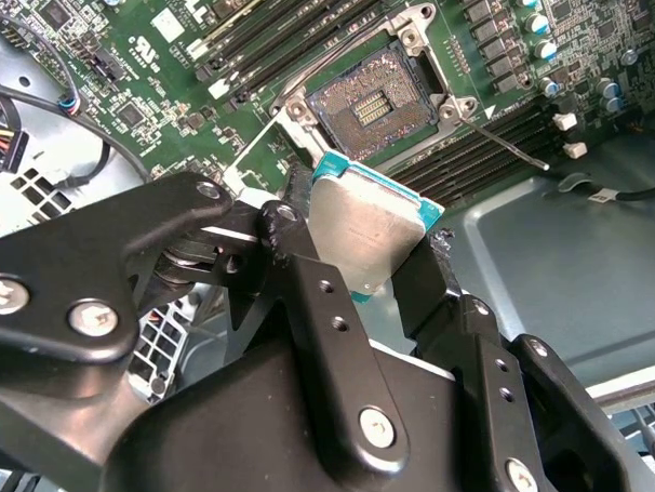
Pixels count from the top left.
### How far off is pixel (323, 291) from whoever took this picture (inches)? Leave out the unit.
3.5

### I need to know which of pixel (330, 198) and pixel (66, 58) is farther from the camera.
pixel (66, 58)

### I'd like to know the distance between pixel (323, 291) and pixel (344, 114). (in inches) Leave out the unit.
7.0

